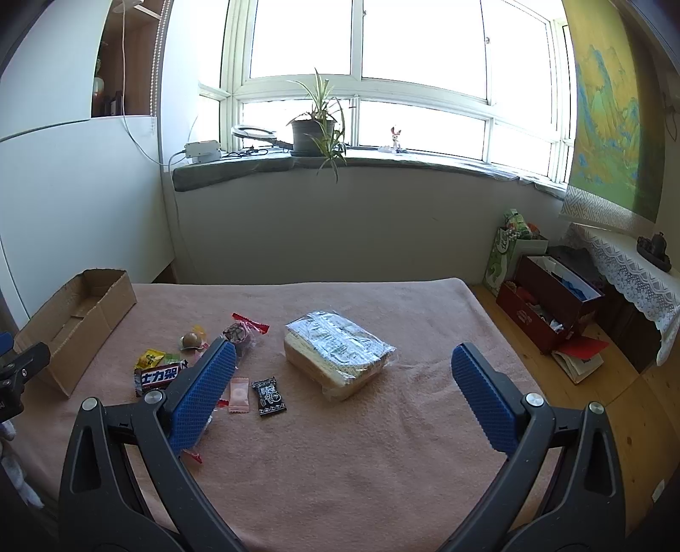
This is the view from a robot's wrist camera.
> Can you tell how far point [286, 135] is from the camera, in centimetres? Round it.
121 centimetres
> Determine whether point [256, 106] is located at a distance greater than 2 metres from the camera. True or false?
false
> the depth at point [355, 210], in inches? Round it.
31 inches
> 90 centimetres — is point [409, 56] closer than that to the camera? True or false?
false
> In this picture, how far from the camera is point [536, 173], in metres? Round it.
1.48 metres
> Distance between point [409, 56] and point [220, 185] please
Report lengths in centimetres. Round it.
136 centimetres
